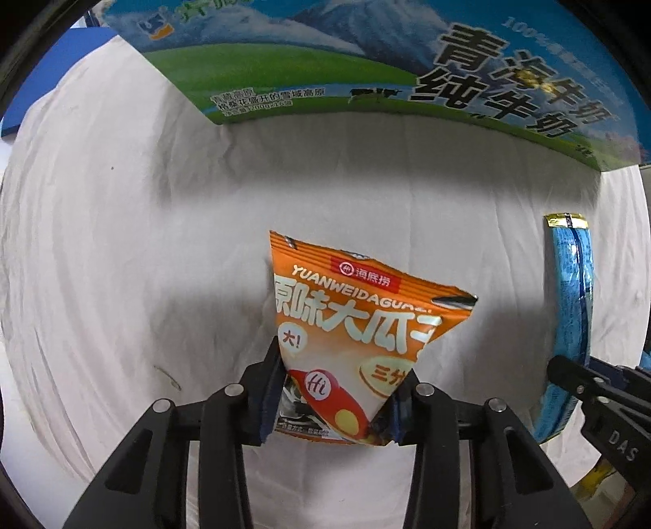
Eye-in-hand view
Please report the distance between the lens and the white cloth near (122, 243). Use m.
0.116 m
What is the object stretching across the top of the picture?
A blue and green printed carton
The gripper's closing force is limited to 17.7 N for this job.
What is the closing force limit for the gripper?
The gripper's closing force is limited to 17.7 N.
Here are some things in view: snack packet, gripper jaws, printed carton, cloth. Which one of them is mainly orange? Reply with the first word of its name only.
Snack
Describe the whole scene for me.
A black gripper is closing around an orange snack packet with Chinese writing, above a wrinkled white cloth. A blue and green printed carton lies along the top, and a narrow blue wrapped item is on the right beside another black gripper.
